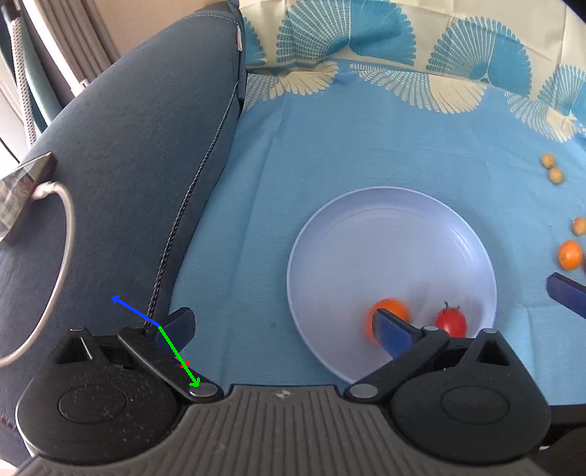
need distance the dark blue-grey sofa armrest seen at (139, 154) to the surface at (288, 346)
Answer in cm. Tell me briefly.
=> Around 21.0 cm, point to point.
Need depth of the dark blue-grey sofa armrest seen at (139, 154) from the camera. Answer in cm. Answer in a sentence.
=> Its depth is about 20.5 cm.
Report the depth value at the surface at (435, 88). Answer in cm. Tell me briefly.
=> 37.3 cm.
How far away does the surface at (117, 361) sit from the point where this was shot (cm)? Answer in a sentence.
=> Its depth is about 8.0 cm.
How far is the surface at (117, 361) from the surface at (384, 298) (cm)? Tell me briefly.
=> Close to 20.5 cm.
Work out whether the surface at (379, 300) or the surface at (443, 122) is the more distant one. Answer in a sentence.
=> I think the surface at (443, 122).
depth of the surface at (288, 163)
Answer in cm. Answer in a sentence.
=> Its depth is about 31.7 cm.
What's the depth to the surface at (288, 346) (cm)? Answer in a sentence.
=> I'd estimate 21.8 cm.
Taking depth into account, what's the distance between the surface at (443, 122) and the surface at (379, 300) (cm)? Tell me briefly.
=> 31.2 cm or so.
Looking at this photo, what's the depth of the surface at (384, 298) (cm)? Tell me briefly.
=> Close to 22.2 cm.
